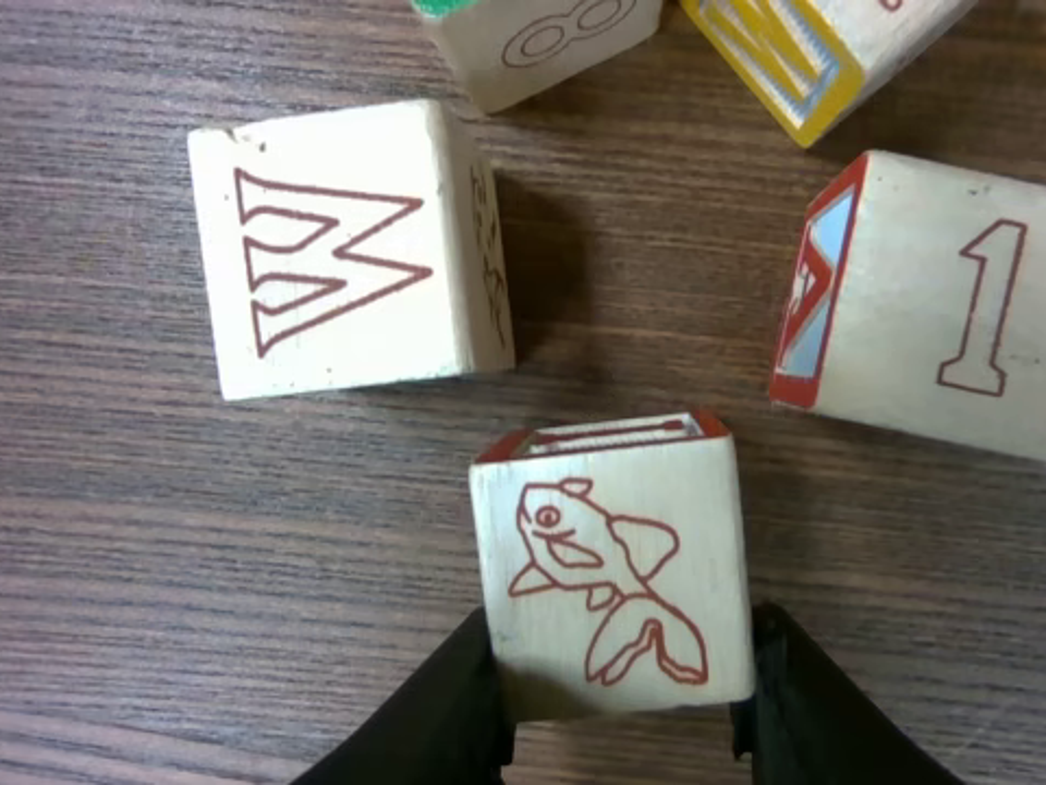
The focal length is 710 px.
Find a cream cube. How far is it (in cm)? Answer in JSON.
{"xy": [347, 206], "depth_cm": 7.6}
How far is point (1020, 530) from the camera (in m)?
0.11
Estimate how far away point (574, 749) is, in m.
0.11
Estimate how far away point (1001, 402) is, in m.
0.08
